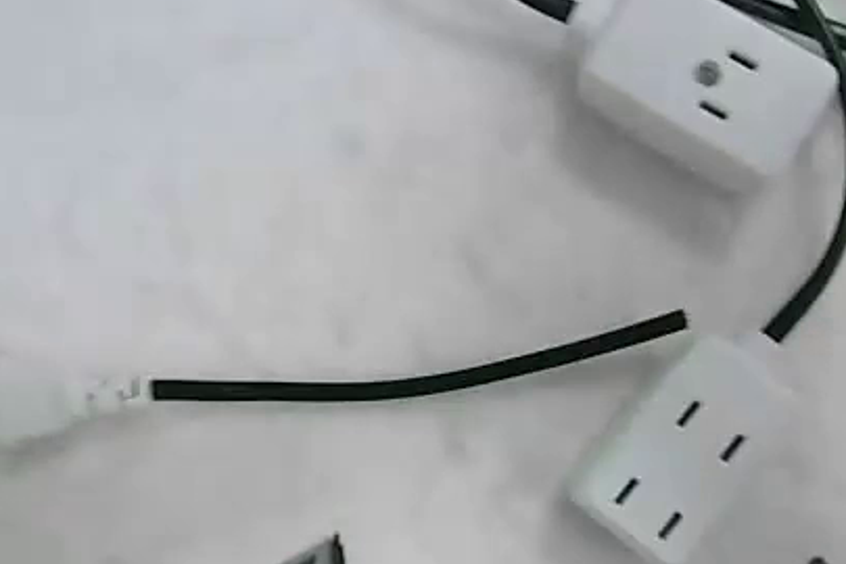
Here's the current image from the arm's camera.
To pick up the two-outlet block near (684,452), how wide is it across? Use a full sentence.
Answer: The two-outlet block near (684,452) has a width of 2.8 centimeters.
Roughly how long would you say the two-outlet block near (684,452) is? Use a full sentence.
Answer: The longest visible dimension of the two-outlet block near (684,452) is 4.8 centimeters.
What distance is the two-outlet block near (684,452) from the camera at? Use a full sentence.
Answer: The two-outlet block near (684,452) is at a depth of 20.5 centimeters.
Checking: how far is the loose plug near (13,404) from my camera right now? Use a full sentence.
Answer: Looking through the camera, the loose plug near (13,404) is about 21.6 centimeters away.
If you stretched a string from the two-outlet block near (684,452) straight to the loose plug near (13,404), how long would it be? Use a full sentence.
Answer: The two-outlet block near (684,452) and the loose plug near (13,404) are 14.9 centimeters apart.
